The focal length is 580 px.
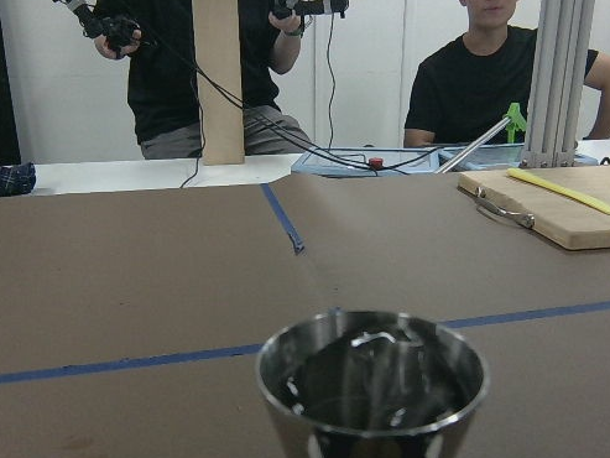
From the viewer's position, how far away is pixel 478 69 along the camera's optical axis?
174.5cm

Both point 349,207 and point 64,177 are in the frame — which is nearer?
point 349,207

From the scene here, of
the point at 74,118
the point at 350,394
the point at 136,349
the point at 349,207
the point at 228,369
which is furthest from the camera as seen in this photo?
the point at 74,118

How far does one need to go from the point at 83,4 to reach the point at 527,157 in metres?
1.088

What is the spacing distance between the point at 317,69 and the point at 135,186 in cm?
162.5

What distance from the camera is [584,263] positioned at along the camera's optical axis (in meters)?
0.476

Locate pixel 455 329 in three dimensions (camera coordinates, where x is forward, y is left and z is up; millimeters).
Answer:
(371, -98, -66)

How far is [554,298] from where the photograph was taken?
1.355ft

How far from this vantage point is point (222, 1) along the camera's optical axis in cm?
121.7

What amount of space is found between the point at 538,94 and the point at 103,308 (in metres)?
0.606

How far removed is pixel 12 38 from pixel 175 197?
199.1 cm

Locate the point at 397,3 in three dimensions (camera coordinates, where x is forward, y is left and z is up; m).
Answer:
(2.571, -0.417, 1.015)

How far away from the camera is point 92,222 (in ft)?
1.948

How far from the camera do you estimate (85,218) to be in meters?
0.603

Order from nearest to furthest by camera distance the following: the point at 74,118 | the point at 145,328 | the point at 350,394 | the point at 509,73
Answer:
the point at 350,394
the point at 145,328
the point at 509,73
the point at 74,118

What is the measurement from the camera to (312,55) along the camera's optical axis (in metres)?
2.560

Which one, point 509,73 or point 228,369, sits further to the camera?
point 509,73

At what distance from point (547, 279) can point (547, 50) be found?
0.406 metres

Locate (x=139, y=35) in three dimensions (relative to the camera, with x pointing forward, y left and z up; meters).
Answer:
(1.487, 0.422, 0.494)

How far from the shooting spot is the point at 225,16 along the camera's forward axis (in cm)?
122.7

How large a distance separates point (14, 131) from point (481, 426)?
237.2 cm

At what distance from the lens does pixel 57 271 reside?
47.2cm

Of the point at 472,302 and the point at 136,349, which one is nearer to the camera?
the point at 136,349
